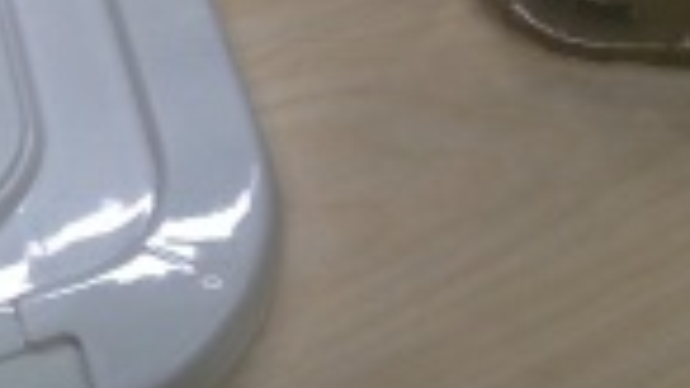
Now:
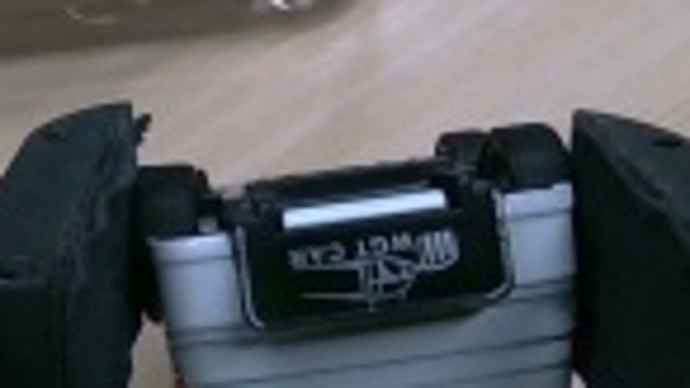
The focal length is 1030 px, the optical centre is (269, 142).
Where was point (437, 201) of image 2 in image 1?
out of view
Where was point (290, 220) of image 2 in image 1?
out of view
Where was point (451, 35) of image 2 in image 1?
out of view
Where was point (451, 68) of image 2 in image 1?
out of view
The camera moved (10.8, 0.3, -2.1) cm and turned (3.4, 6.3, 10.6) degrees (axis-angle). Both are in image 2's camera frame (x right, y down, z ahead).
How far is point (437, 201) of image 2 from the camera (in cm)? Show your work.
Same point in image 1: out of view, so can't triangulate
Depth ≈ 9.1 cm
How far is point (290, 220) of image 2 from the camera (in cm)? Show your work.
Same point in image 1: out of view, so can't triangulate
Depth ≈ 9.0 cm
